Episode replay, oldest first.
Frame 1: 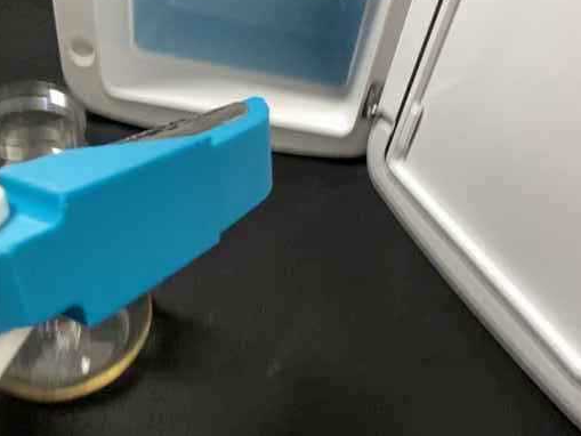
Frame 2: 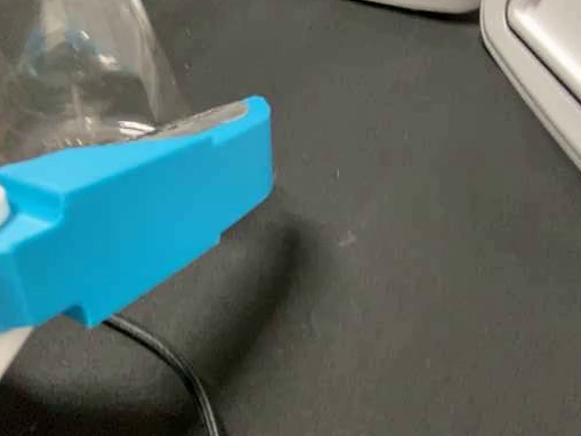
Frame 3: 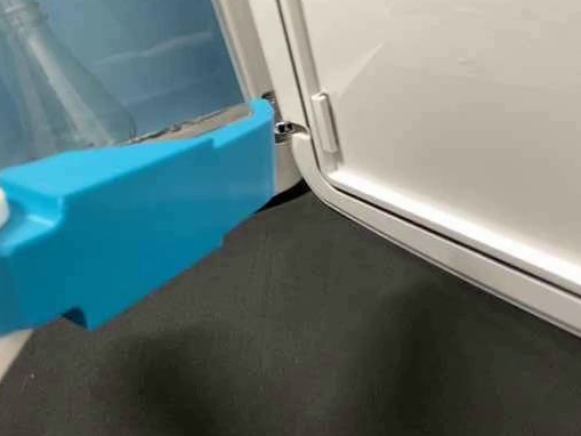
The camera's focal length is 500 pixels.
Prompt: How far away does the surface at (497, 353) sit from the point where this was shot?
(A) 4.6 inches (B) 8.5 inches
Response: B

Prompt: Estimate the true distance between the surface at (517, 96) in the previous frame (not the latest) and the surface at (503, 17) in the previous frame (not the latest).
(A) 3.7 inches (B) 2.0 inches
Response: B

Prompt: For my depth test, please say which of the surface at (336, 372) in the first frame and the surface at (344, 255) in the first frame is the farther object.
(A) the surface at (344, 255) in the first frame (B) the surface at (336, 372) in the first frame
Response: A

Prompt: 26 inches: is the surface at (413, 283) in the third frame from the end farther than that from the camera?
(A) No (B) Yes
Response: A

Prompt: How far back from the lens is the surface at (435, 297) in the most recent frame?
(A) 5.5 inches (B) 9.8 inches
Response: B

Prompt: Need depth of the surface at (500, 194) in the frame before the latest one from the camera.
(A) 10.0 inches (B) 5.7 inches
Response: A

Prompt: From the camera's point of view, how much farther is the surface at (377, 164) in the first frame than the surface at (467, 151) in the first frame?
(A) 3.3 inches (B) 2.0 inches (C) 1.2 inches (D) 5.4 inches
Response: A

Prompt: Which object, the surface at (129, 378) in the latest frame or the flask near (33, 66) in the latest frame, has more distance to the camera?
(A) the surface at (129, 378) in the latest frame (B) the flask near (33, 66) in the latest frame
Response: B

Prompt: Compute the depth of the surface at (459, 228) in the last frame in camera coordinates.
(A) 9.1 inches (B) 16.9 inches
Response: A

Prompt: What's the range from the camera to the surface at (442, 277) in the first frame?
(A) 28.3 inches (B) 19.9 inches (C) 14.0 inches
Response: C

